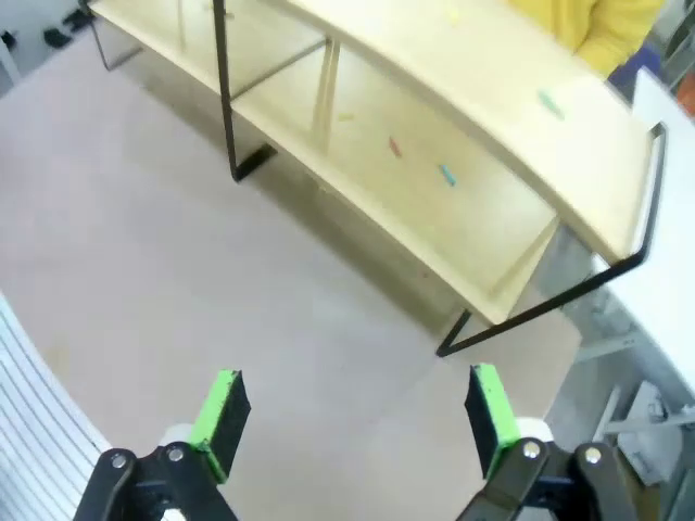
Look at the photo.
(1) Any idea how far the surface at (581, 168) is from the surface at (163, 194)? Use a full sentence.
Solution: Measured in 3D, the distance from the surface at (581, 168) to the surface at (163, 194) is 21.2 in.
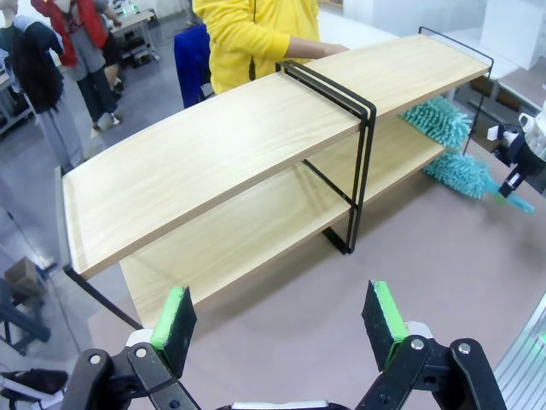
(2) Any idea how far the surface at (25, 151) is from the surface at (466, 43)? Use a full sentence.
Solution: Measured in 3D, the distance from the surface at (25, 151) to the surface at (466, 43) is 170.4 in.
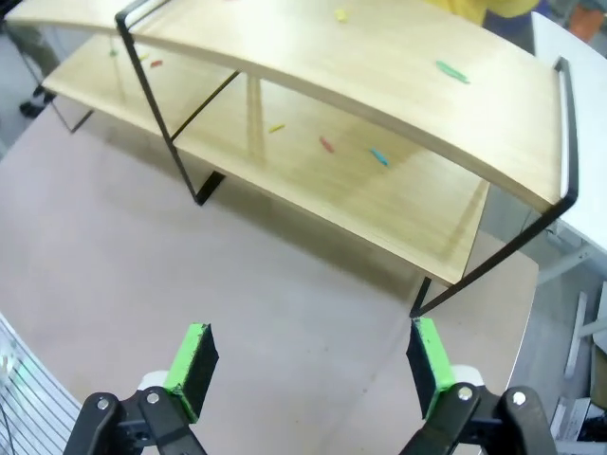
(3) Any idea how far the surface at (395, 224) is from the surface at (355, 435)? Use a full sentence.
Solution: Measured in 3D, the distance from the surface at (395, 224) to the surface at (355, 435) is 11.8 in.
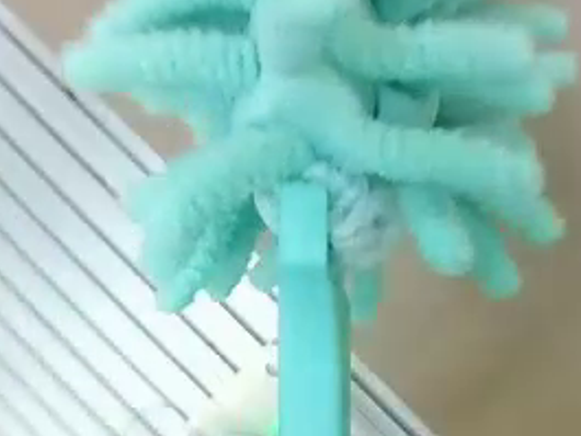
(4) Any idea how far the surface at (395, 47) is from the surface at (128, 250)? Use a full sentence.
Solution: Measured in 3D, the distance from the surface at (395, 47) to the surface at (128, 250) is 18.4 in.
